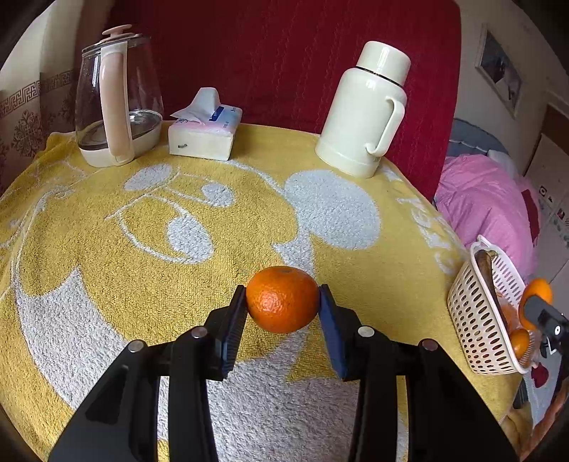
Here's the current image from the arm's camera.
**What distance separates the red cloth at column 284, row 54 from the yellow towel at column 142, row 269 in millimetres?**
837 mm

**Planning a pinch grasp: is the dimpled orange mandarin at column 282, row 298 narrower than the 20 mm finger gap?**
No

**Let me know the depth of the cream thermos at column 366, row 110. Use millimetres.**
281 mm

